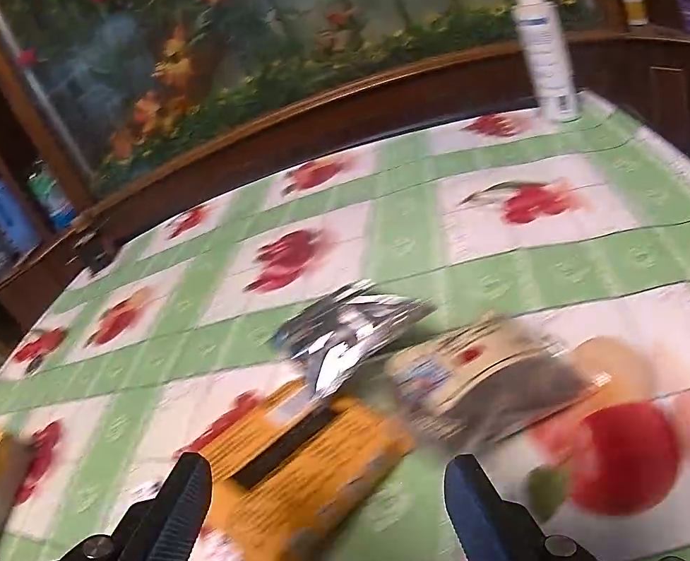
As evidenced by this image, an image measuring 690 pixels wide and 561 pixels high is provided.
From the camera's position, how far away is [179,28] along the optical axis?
1056 mm

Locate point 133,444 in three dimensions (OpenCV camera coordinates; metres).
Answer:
(-0.139, 0.104, 0.247)

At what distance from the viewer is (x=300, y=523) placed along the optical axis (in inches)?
5.44

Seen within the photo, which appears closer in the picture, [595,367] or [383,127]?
[595,367]

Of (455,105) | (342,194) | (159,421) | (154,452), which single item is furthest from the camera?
(455,105)

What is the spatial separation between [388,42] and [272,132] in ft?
1.365

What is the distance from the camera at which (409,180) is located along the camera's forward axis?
0.404 m

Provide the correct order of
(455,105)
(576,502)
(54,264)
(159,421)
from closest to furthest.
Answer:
(576,502)
(159,421)
(455,105)
(54,264)

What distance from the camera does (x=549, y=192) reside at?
0.307 meters

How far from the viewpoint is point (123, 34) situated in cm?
106.1

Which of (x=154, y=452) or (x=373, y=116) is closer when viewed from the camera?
(x=154, y=452)

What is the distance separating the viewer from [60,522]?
20.9 cm

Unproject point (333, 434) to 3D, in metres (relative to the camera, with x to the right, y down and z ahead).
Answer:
(-0.004, 0.064, 0.174)

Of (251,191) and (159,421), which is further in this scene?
(251,191)

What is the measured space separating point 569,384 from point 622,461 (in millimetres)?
40

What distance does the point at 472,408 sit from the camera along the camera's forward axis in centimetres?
14.1

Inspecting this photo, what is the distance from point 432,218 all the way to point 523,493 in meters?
0.228

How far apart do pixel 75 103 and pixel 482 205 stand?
1450mm

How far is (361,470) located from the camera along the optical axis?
0.156 meters

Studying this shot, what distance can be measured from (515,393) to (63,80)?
1.594 meters

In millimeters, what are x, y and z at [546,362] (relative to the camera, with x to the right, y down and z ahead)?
(81, 30, 159)

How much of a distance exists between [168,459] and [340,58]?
3.792 feet

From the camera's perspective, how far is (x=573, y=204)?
0.929 feet
